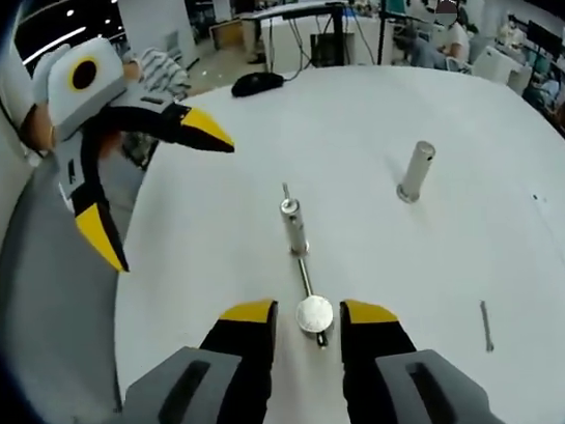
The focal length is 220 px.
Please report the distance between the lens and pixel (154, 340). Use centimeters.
15.6
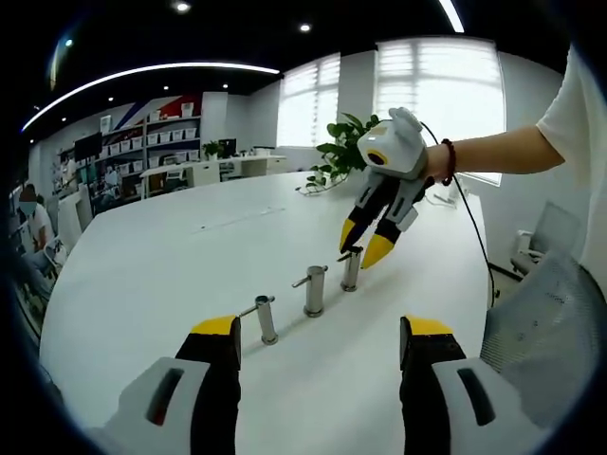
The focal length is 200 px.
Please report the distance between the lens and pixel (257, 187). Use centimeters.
88.5
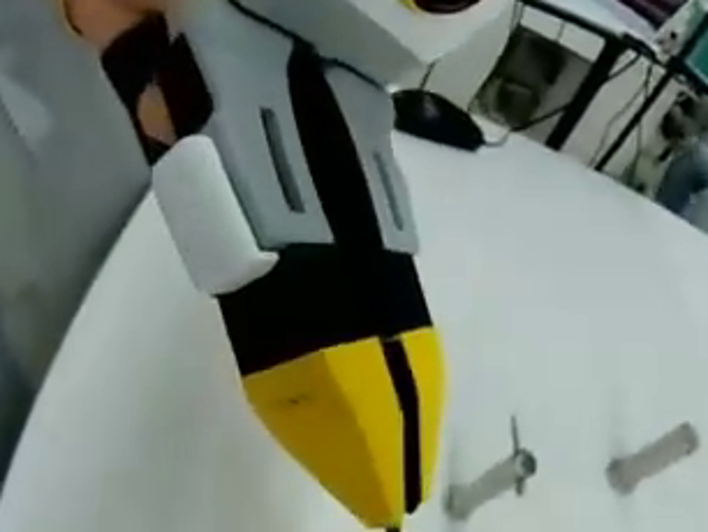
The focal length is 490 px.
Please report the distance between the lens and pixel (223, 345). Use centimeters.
25.1
